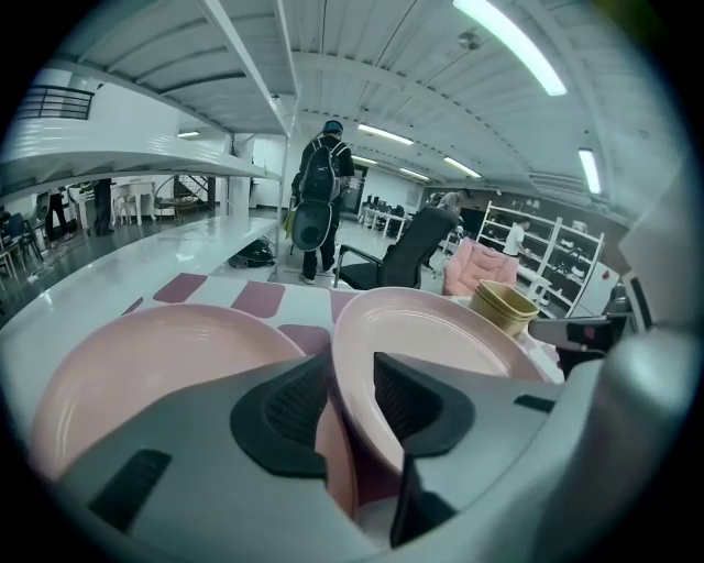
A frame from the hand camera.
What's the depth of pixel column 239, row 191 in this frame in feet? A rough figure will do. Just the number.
5
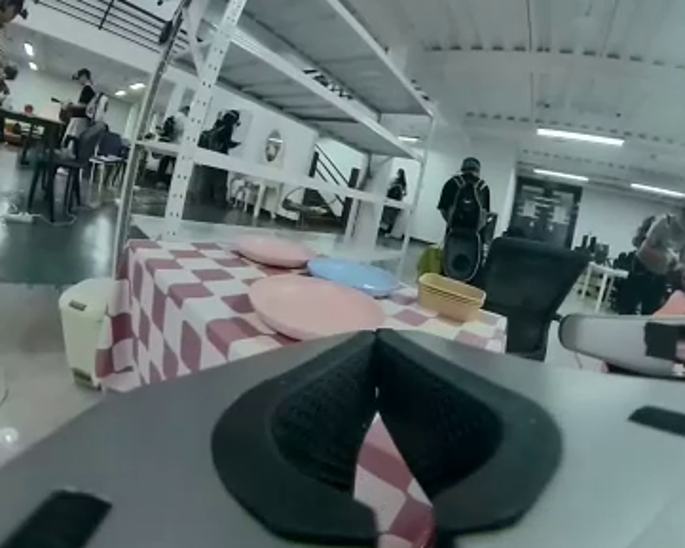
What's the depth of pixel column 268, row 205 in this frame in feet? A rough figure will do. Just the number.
15
